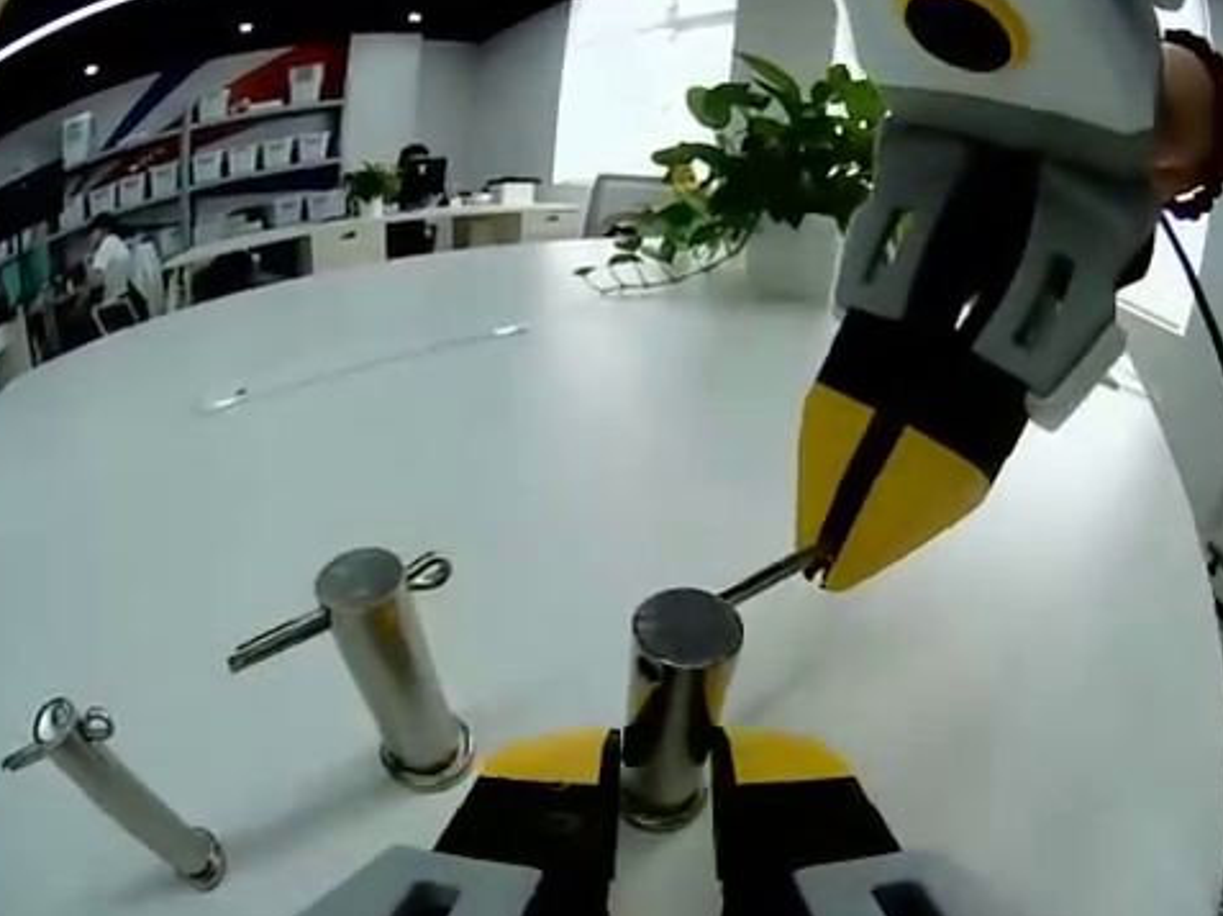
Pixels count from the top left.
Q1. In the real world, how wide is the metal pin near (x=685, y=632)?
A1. Something like 1.7 cm.

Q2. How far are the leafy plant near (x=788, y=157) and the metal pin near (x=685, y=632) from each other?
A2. It comes to 67.5 cm.

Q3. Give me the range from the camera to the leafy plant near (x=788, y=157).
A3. Maybe 57.6 cm.

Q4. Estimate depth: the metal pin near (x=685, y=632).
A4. It's roughly 9.2 cm from the lens.

